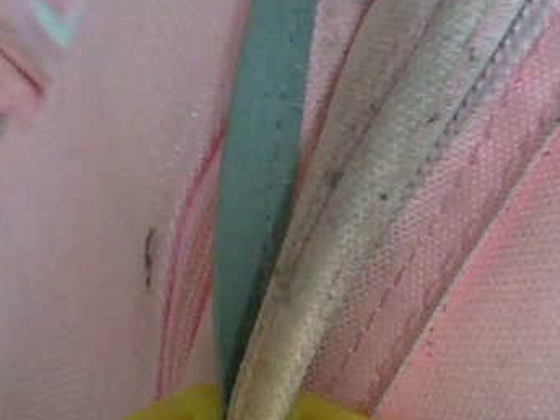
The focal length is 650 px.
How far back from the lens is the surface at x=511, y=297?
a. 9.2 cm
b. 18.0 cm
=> a.
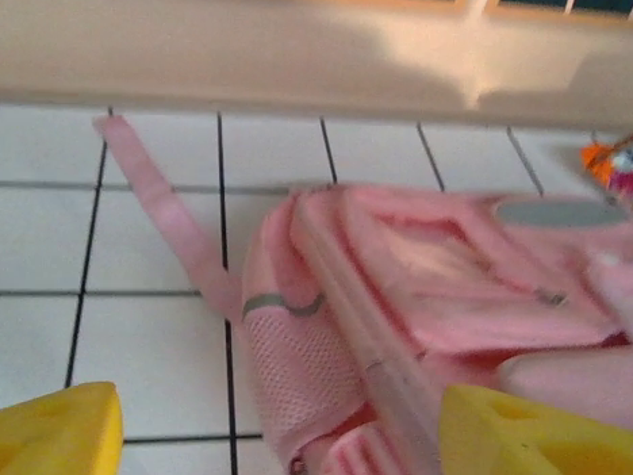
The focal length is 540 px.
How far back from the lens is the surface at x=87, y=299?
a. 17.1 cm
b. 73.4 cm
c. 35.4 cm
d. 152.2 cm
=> c.
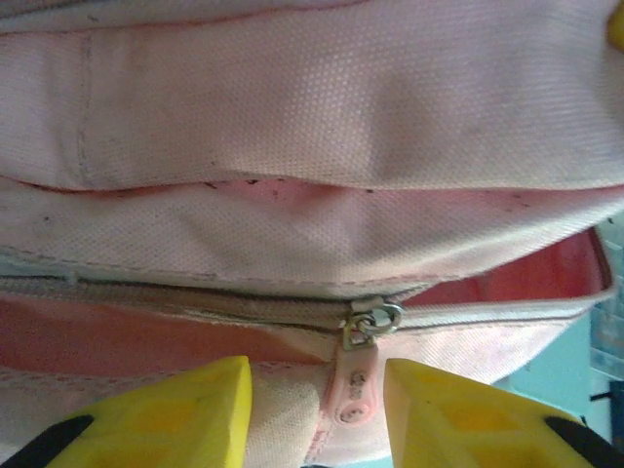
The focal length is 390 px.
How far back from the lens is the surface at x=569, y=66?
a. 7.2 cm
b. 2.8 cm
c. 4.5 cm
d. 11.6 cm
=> a.
